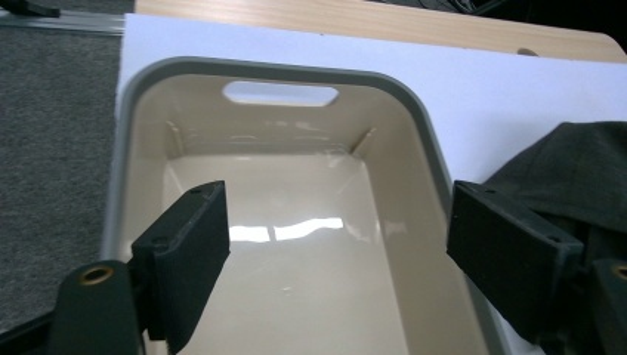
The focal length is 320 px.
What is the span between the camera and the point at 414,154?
230mm

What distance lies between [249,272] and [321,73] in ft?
0.505

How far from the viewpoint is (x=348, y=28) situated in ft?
1.360

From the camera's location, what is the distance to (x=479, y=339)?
0.178m

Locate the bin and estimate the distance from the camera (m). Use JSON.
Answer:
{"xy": [272, 67], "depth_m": 0.213}

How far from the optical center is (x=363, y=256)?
0.267 metres

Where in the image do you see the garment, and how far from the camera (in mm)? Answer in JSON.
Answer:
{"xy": [577, 169], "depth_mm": 260}

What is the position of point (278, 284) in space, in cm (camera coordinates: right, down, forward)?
(-2.6, 8.0, 24.1)

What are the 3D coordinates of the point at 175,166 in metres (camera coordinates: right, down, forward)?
(-0.111, -0.009, 0.257)

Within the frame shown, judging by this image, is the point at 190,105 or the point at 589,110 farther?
the point at 589,110

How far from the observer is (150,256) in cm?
6.5

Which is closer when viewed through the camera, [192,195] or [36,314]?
[192,195]

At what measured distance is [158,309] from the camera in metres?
0.066

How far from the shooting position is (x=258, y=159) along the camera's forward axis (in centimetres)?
27.9

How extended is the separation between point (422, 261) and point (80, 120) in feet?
3.284

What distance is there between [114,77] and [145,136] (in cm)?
94.0

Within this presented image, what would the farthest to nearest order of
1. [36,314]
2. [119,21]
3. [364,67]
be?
[119,21] > [36,314] > [364,67]

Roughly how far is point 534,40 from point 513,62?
0.412 feet

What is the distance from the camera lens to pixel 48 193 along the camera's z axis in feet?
2.585
